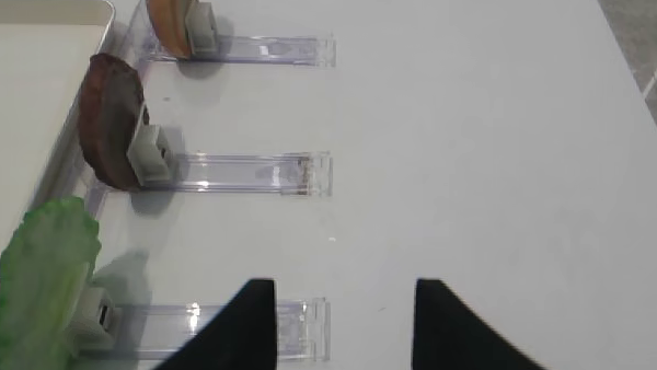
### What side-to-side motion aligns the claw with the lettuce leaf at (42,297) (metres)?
Left by 0.148m.

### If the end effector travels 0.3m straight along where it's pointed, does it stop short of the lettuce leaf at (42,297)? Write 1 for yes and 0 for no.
0

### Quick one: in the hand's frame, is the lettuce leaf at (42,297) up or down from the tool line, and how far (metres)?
Down by 0.072m.

